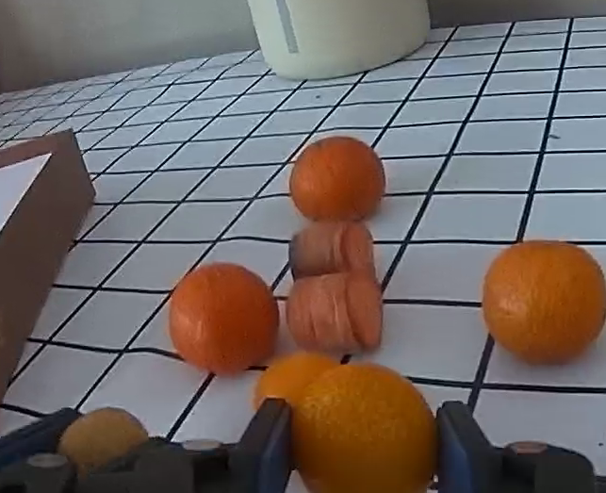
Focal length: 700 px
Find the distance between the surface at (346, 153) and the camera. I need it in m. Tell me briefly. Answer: The camera is separated from the surface at (346, 153) by 0.30 meters.
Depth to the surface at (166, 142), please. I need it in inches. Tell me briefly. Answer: The distance between the lens and the surface at (166, 142) is 19 inches.
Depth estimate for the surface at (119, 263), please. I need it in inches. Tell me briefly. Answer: The surface at (119, 263) appears at a camera distance of 13 inches.
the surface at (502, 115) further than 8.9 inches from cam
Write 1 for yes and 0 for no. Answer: 1
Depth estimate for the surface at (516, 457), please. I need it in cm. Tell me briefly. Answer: The surface at (516, 457) appears at a camera distance of 9 centimeters.
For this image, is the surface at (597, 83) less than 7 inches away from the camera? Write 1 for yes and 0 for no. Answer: 0
